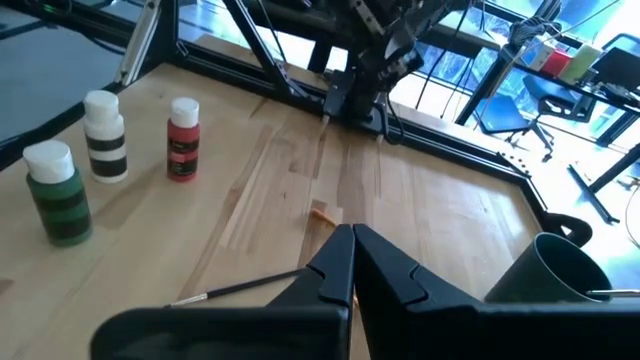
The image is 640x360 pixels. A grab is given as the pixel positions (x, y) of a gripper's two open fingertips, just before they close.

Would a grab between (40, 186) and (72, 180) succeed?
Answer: No

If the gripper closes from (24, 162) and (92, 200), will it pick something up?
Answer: Yes

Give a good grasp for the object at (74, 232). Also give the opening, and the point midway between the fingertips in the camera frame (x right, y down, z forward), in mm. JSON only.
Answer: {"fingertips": [[9, 192], [97, 175]], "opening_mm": 55, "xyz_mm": [-214, 3, 255]}

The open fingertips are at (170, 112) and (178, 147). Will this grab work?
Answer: Yes

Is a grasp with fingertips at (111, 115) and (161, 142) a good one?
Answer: No

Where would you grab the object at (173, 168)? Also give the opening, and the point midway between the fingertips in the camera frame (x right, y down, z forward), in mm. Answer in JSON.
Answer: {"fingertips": [[162, 115], [207, 142]], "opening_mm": 63, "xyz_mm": [-154, -55, 352]}

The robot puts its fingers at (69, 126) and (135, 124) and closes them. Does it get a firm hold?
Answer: Yes

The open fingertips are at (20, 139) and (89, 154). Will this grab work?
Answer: No

